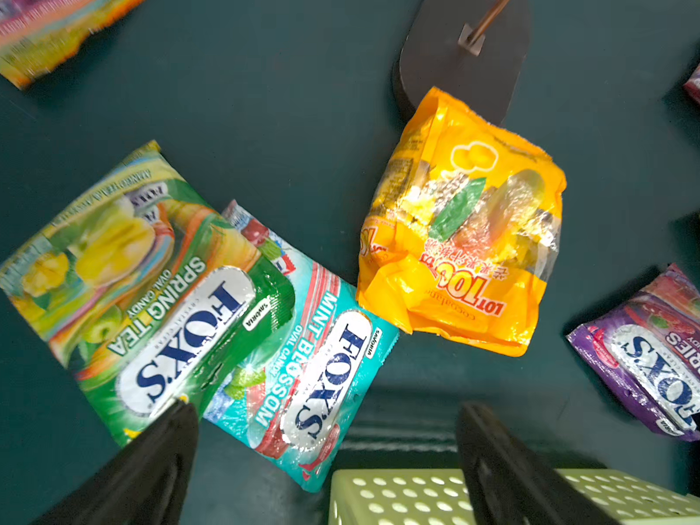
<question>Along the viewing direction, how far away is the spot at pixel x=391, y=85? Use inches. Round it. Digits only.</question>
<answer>11</answer>
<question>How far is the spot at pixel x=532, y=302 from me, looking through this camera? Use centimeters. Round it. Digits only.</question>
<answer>23</answer>
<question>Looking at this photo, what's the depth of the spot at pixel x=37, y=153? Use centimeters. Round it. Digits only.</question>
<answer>20</answer>
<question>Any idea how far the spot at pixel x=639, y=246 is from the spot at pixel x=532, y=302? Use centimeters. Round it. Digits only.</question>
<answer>21</answer>
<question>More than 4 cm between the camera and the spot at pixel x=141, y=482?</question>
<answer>Yes</answer>
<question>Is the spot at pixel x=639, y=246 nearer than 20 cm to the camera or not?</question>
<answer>No</answer>
